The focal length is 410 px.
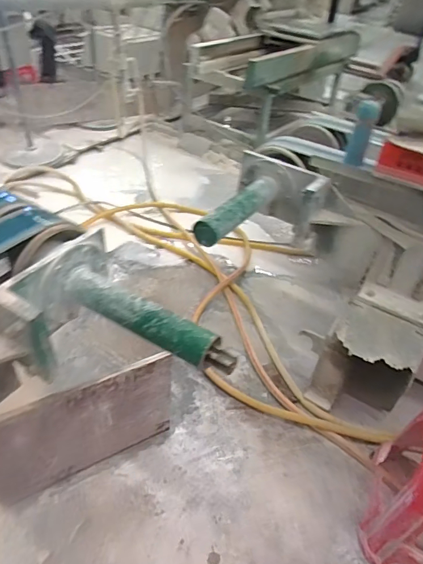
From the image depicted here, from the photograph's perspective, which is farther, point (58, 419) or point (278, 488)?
point (278, 488)

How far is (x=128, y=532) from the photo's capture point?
1197mm

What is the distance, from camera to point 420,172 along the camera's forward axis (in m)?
1.187

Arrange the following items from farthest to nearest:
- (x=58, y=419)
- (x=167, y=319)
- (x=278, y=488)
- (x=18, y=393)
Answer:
(x=18, y=393) → (x=278, y=488) → (x=58, y=419) → (x=167, y=319)

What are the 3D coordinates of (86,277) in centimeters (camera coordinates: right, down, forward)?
(-31.2, -1.1, 103.5)

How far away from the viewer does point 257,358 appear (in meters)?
1.723

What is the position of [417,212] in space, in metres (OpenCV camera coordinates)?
(0.629, -0.213, 1.269)

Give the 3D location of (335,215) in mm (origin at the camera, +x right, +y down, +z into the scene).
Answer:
(421, -227, 1410)

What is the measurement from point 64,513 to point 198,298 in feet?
3.377

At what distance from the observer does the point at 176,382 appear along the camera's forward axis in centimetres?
161.6

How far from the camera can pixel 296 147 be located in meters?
1.506

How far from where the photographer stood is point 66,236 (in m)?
1.058

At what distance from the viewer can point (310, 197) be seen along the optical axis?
1335 mm

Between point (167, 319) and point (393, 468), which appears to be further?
point (393, 468)

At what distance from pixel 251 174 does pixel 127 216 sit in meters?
1.078

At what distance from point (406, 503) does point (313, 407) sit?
508mm

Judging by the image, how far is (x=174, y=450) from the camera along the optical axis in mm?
1421

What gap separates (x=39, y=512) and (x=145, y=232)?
1.520 metres

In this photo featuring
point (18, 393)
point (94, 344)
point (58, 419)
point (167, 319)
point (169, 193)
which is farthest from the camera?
point (169, 193)

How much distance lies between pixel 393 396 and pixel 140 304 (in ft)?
3.293

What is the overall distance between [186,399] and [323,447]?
1.691 ft

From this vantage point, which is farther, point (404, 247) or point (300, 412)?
point (300, 412)

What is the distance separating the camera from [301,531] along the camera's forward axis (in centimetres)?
123.1
